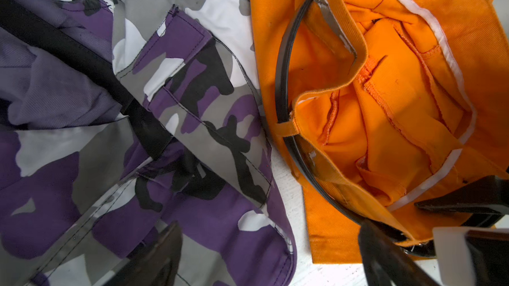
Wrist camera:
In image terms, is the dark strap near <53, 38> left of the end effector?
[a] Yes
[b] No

[a]

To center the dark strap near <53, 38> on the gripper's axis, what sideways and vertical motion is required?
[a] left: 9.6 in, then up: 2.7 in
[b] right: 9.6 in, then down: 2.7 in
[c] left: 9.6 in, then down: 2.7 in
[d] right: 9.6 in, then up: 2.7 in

[a]

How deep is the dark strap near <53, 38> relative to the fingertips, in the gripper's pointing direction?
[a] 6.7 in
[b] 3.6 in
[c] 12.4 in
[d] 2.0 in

[a]

